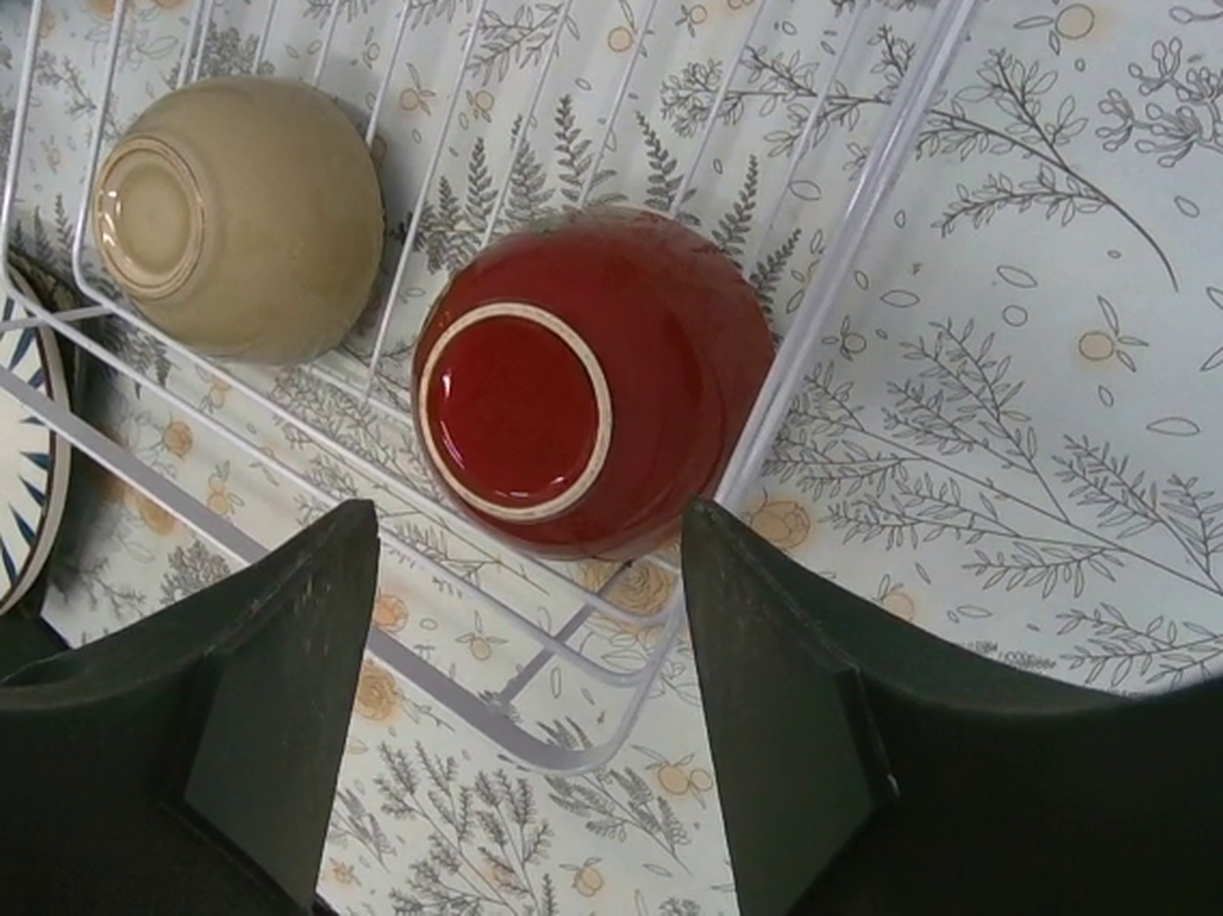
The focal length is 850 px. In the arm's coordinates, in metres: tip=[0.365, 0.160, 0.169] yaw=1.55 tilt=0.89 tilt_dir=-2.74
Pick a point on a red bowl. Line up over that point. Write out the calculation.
Red bowl: at (568, 390)
Going straight down, the gripper lands at: (674, 458)
Error right in the picture ≈ -0.024 m
Error up in the picture ≈ 0.017 m
Picture right, in the arm's axes = (cos(yaw), sin(yaw)) = (cos(1.55), sin(1.55)) = (0.021, 1.000)
Picture up, in the arm's axes = (-sin(yaw), cos(yaw)) = (-1.000, 0.021)
Move = error right · picture right + error up · picture up = -0.024 · (0.021, 1.000) + 0.017 · (-1.000, 0.021) = (-0.018, -0.024) m
New position = tip + move = (0.365, 0.160) + (-0.018, -0.024) = (0.347, 0.136) m
Length of the move = √((-0.018)² + (-0.024)²) = 0.030 m
Lined up before the move (within 0.02 m)? 0.030 ≥ 0.02, so no
